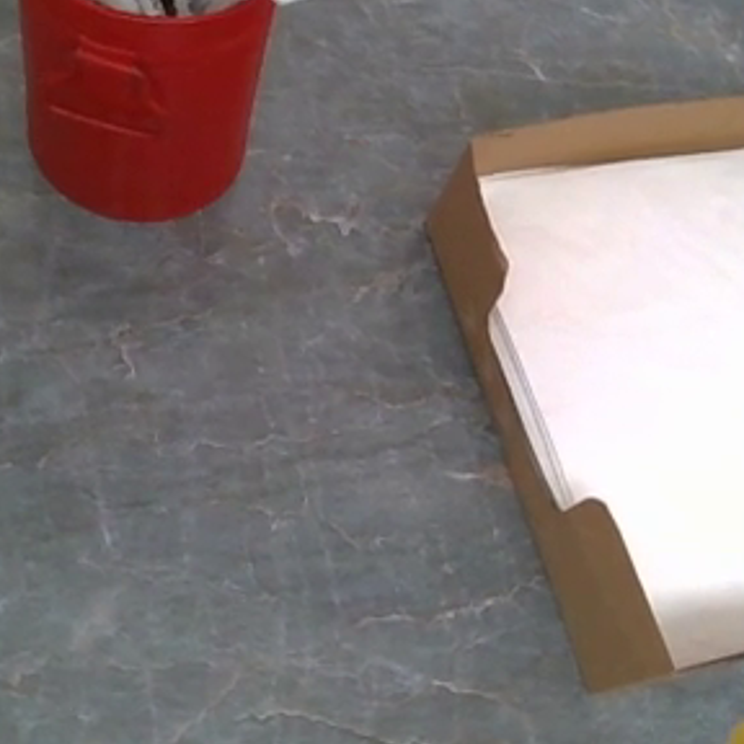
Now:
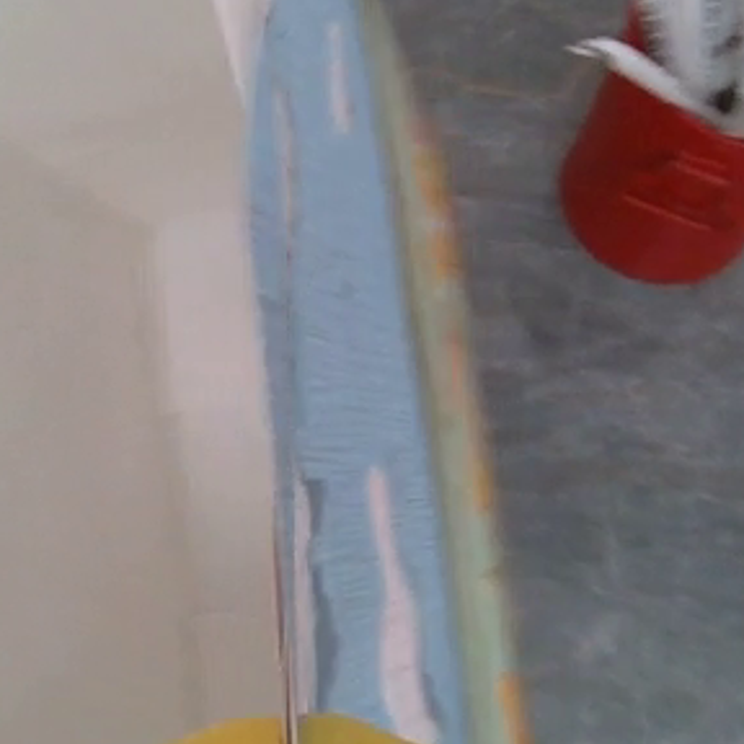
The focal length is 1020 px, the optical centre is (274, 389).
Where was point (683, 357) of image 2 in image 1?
[174, 296]
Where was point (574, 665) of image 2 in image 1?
[67, 656]
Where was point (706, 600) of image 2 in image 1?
[215, 556]
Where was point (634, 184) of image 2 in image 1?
[61, 94]
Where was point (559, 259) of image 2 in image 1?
[31, 205]
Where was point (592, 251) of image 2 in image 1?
[67, 193]
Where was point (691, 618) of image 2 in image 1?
[199, 579]
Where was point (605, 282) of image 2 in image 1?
[85, 225]
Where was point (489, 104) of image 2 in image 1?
out of view
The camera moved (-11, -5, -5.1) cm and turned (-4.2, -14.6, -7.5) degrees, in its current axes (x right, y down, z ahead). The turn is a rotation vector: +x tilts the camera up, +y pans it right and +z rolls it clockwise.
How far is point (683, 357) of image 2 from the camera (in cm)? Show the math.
In image 1: (174, 296)
Lens distortion: small
Corrected for the turn = (174, 296) rotated by (4.2, 14.6, 7.5) degrees = (454, 223)
Shift in x = 454 - 683 = -229 px
Pixels from centre = 454 - 274 = 180 px
Depth = (focal length * move right - pixels from centre * move ahead) / shift = (1020 * (-11) - 180 * (-5.1)) / (-229) = (-11220 - (-918)) / (-229) = -10302 / (-229) = 45.0 cm
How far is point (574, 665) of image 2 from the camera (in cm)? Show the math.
In image 1: (67, 656)
Lens distortion: small
Corrected for the turn = (67, 656) rotated by (4.2, 14.6, 7.5) degrees = (303, 561)
Shift in x = 303 - 574 = -271 px
Pixels from centre = 303 - 274 = 29 px
Depth = (focal length * move right - pixels from centre * move ahead) / shift = (1020 * (-11) - 29 * (-5.1)) / (-271) = (-11220 - (-147.9)) / (-271) = -11072.1 / (-271) = 40.9 cm
